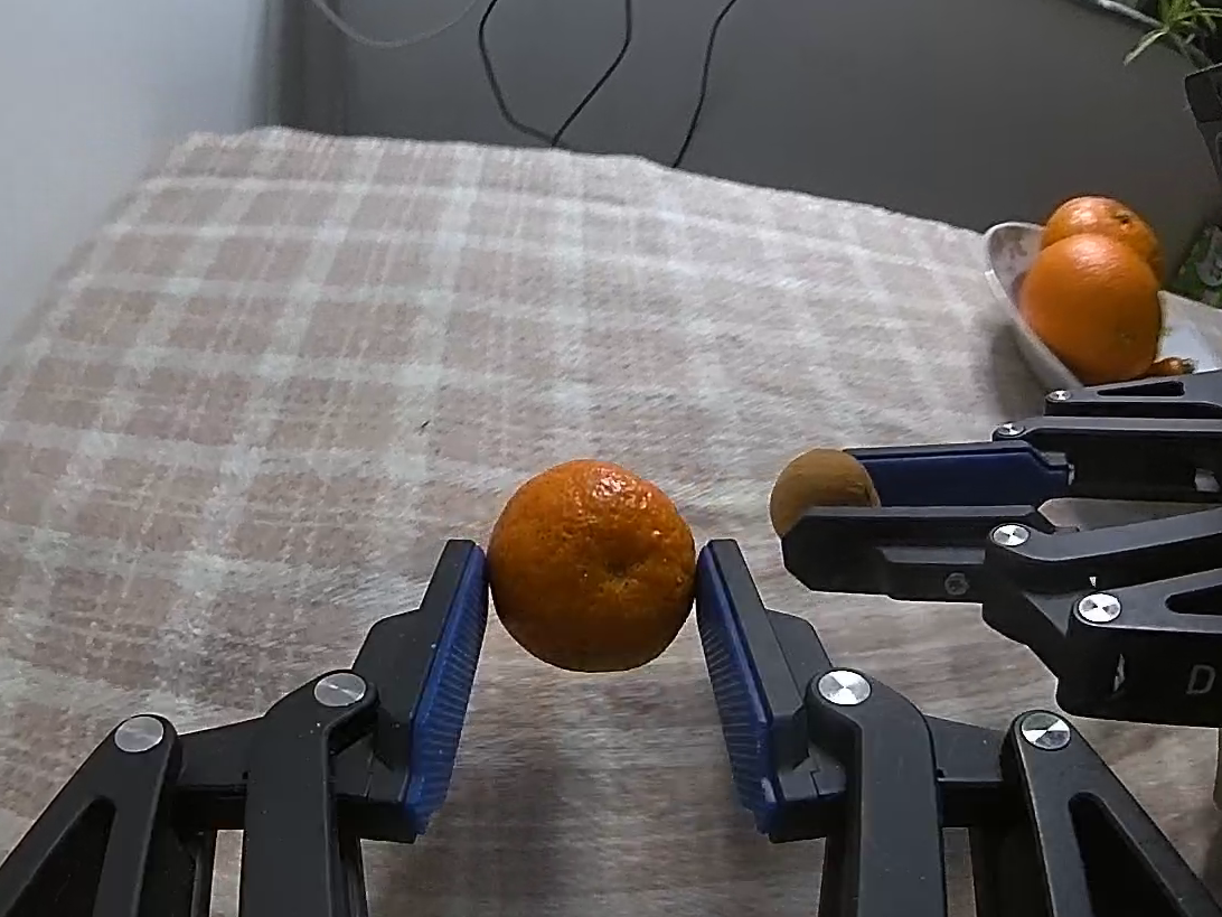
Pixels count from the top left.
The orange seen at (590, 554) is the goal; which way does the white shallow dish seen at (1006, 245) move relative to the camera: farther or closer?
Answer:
closer
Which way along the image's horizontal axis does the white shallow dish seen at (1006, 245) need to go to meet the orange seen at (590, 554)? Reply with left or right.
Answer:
left
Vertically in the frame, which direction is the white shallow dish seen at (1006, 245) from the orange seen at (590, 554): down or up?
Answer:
up
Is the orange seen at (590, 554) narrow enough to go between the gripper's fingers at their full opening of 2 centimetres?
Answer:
nope
